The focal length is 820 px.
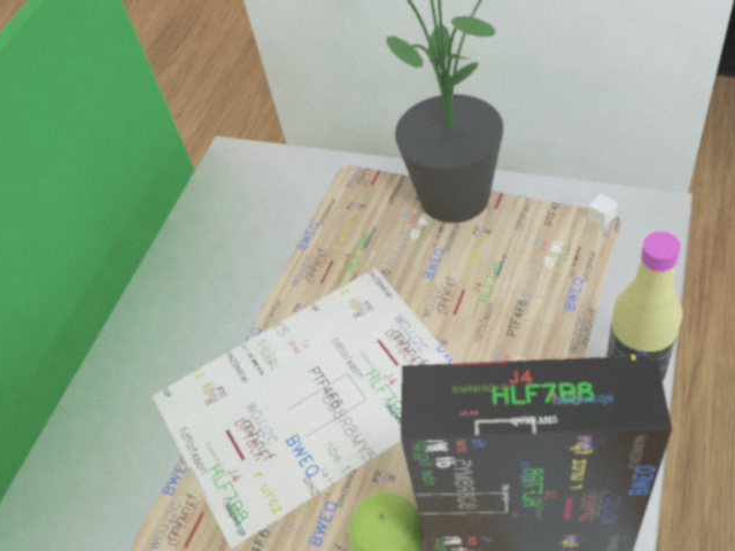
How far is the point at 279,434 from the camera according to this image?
2.880ft

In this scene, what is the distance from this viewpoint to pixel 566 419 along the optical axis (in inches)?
21.27

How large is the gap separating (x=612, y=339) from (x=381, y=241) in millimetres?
344

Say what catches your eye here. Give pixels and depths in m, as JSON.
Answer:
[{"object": "cube", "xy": [602, 210], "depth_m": 0.972}, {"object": "box", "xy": [534, 451], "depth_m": 0.560}, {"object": "bottle", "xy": [649, 304], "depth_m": 0.710}]

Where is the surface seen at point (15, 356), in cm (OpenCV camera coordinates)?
(-40.8, 9.4, 96.8)

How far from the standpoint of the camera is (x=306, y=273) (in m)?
1.009

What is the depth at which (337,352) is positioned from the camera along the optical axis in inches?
36.65

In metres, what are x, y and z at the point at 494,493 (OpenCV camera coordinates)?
(0.095, 0.163, 0.617)

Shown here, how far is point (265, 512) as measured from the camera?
2.711 ft

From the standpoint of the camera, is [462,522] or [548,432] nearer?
[548,432]

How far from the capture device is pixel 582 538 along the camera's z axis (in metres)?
0.685

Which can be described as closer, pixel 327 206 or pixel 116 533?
pixel 116 533

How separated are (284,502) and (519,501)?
290 millimetres

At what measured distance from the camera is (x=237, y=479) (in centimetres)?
85.3

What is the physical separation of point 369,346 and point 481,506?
32.0 cm

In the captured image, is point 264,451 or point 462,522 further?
point 264,451

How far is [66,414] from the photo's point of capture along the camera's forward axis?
0.933 m

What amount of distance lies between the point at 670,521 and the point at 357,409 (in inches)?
34.94
